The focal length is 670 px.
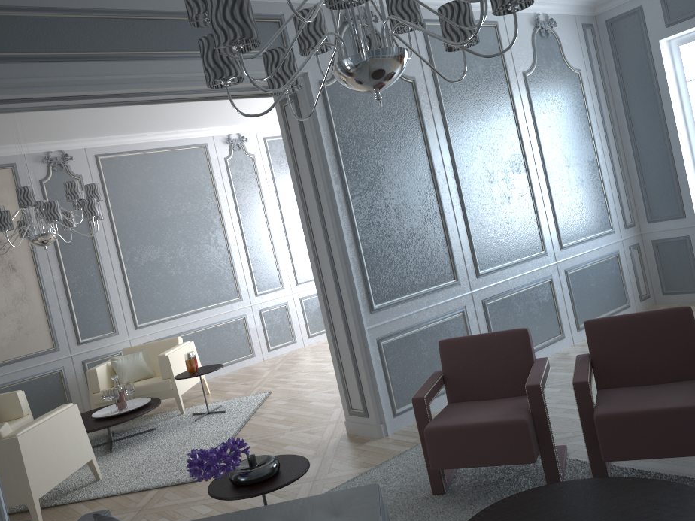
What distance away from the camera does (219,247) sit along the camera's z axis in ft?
24.7

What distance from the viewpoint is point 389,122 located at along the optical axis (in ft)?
14.2

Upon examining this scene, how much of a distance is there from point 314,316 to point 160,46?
518cm

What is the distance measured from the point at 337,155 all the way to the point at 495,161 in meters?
1.48

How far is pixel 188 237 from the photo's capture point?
24.0 feet

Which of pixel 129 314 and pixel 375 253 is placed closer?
pixel 375 253

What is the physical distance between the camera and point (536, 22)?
5371 millimetres

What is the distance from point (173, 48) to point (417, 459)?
2502 mm

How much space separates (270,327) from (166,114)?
2751mm

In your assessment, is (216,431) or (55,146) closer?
(216,431)

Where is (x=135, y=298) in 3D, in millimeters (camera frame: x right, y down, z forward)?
(-2197, 398, 6881)

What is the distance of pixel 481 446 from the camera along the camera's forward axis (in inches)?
110

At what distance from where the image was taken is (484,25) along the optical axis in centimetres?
502

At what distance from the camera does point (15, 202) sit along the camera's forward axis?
20.5 feet

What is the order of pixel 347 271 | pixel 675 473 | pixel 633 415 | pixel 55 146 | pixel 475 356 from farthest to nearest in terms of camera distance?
1. pixel 55 146
2. pixel 347 271
3. pixel 475 356
4. pixel 675 473
5. pixel 633 415

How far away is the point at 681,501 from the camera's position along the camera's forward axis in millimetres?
2068

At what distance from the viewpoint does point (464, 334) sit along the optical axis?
456cm

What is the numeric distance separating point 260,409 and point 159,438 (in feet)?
2.68

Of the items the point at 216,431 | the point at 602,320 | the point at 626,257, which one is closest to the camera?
the point at 602,320

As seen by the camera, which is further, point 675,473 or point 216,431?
point 216,431

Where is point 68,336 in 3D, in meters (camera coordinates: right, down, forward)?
(-2.71, 0.74, 6.44)

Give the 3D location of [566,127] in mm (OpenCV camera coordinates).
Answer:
(1816, -1104, 5552)

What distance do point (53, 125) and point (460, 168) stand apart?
363 cm
